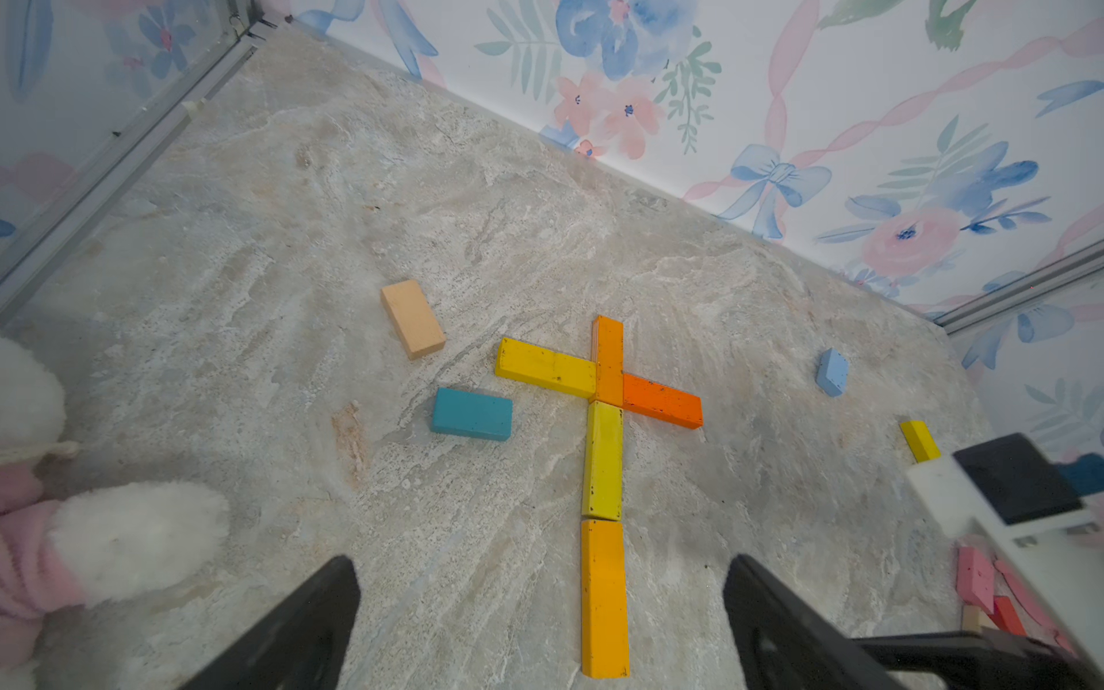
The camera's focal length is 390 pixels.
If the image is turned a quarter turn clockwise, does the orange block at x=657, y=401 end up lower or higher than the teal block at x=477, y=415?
lower
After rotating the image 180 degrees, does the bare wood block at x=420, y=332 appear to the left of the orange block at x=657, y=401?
no
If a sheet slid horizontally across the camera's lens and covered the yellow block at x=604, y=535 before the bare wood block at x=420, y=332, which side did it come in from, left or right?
right
